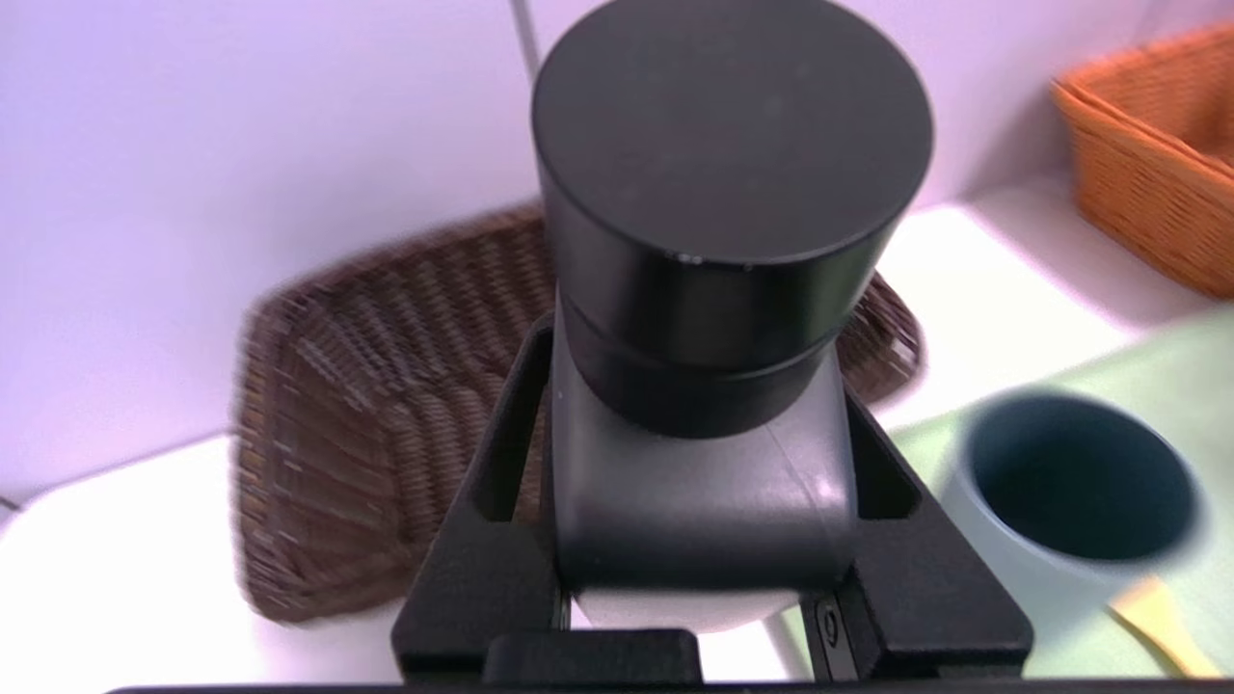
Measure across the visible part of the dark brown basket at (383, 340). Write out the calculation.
Physical size: about 20.3 cm
Opposite edges: (252, 603), (444, 228)
Apparent size = sqrt((444 - 252)^2 + (603 - 228)^2) = 421 px
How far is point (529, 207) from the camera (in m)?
0.355
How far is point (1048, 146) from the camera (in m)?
0.448
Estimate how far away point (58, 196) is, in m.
0.286
